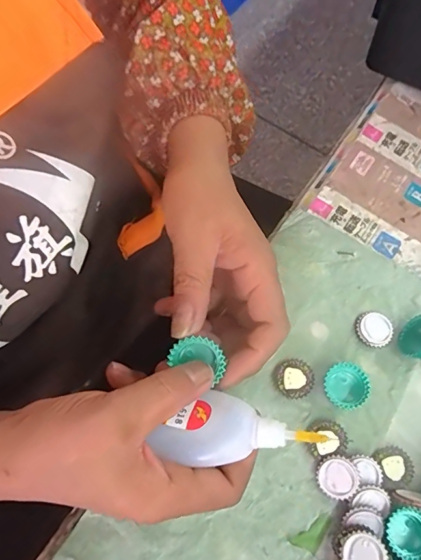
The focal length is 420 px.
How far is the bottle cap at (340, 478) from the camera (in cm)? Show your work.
Opposite edges: (337, 456), (337, 500)
Real size: about 3.0 cm
Size in the image = 500 - 456 = 44 px
Distance from the camera = focal length * real size / size in the image = 420 * 3.0 / 44 = 28.6 cm
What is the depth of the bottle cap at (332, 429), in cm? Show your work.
Opposite edges: (309, 447), (347, 447)
Real size: about 2.6 cm
Size in the image = 347 - 309 = 38 px
Distance from the camera = focal length * real size / size in the image = 420 * 2.6 / 38 = 28.7 cm
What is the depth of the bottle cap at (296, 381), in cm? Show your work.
Opposite edges: (273, 379), (314, 379)
Real size: about 3.0 cm
Size in the image = 314 - 273 = 41 px
Distance from the camera = focal length * real size / size in the image = 420 * 3.0 / 41 = 30.7 cm
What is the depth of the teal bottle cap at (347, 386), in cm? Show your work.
Opposite edges: (346, 361), (346, 410)
Real size: about 3.5 cm
Size in the image = 410 - 361 = 49 px
Distance from the camera = focal length * real size / size in the image = 420 * 3.5 / 49 = 30.0 cm
